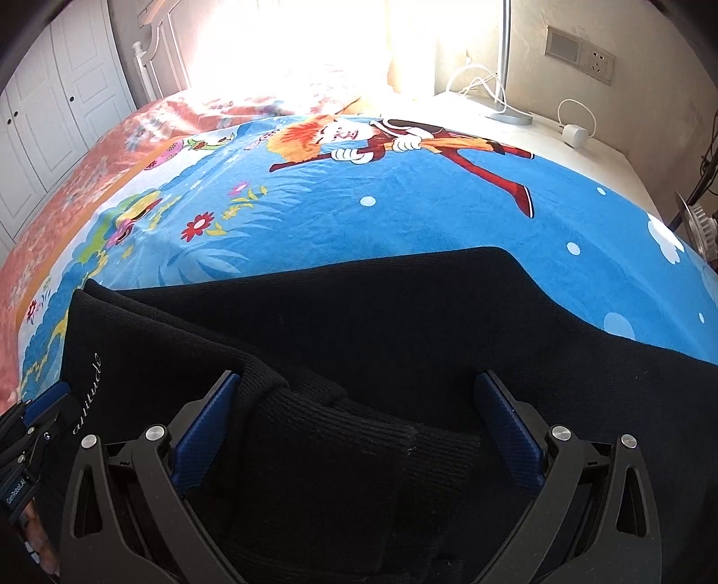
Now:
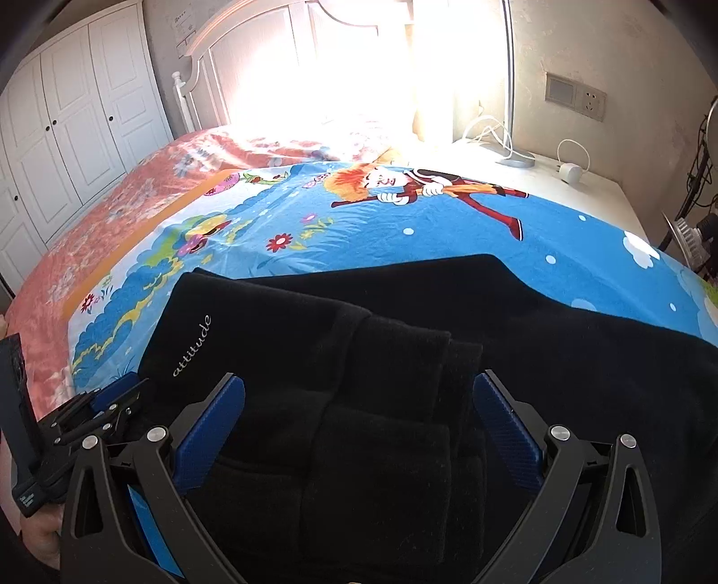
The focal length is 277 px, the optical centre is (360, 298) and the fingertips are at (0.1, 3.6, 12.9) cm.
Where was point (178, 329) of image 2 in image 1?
[78, 365]
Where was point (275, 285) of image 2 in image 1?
[165, 301]
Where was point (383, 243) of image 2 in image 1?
[329, 220]
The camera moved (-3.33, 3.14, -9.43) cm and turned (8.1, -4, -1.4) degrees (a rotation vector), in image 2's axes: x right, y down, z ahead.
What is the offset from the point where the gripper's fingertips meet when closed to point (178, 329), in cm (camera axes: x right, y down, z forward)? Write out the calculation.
Same point in image 1: (78, 365)
Lens distortion: too large to triangulate
Estimated depth ≈ 21.1 cm
Right of the camera ≈ -16.6 cm
Down from the camera ≈ 2.8 cm
Offset = (right, down, depth) - fingertips = (-16.6, 2.8, 21.1) - (0.1, 3.6, 12.9) = (-16.7, -0.8, 8.2) cm
Between the fingers? no
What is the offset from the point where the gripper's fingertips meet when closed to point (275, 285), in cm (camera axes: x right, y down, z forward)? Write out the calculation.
Same point in image 1: (165, 301)
Lens distortion: too large to triangulate
Estimated depth ≈ 23.9 cm
Right of the camera ≈ -7.6 cm
Down from the camera ≈ -1.2 cm
Offset = (right, down, depth) - fingertips = (-7.6, -1.2, 23.9) - (0.1, 3.6, 12.9) = (-7.7, -4.8, 11.0) cm
Between the fingers? no
